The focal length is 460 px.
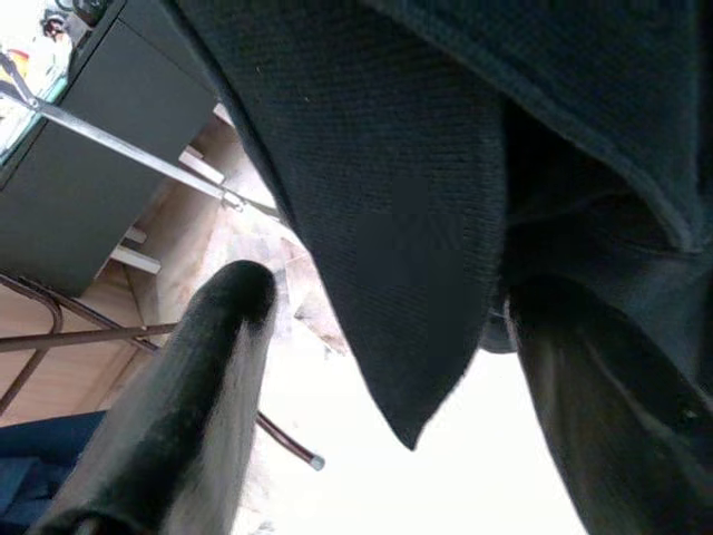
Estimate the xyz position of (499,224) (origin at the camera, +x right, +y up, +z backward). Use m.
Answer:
(0.022, 0.006, -0.071)

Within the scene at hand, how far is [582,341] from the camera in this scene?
6.9cm

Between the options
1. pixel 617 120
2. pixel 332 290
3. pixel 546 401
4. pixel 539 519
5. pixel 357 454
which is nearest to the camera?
pixel 617 120

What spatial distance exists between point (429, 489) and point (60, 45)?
4.074ft

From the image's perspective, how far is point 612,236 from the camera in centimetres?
8.5

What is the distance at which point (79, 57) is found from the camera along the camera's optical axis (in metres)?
1.018

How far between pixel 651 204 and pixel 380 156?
4.2cm

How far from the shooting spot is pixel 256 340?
87 millimetres

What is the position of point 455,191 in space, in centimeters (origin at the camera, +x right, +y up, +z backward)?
(1.5, 1.1, -6.9)

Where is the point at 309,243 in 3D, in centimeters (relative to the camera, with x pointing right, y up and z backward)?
(-1.1, 0.5, -9.8)

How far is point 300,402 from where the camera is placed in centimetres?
94.9

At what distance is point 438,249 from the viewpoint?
3.12 inches

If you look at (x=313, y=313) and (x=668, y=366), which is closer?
(x=668, y=366)

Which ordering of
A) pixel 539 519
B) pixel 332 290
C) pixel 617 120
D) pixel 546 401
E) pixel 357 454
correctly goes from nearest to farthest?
pixel 617 120
pixel 546 401
pixel 332 290
pixel 539 519
pixel 357 454

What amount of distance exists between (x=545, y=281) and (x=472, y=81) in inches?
1.60

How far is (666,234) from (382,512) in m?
0.836

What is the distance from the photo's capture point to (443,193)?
7.0cm

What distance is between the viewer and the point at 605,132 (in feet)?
0.197

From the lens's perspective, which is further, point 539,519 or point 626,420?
point 539,519

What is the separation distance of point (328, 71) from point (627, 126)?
4.2 cm

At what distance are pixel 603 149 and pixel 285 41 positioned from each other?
1.86 inches

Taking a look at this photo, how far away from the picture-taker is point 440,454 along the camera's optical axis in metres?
0.764

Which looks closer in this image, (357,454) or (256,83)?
(256,83)
